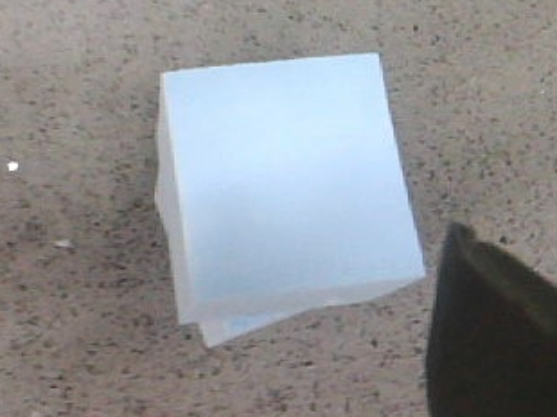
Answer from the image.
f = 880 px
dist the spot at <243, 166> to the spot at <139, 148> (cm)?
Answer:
12.8
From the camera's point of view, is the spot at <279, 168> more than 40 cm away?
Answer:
No.
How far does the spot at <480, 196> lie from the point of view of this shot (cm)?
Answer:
36.3
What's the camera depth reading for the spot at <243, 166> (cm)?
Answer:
22.5
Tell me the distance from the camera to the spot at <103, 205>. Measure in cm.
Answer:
33.7
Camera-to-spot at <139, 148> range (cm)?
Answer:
34.4
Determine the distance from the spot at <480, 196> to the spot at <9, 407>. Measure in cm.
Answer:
19.6
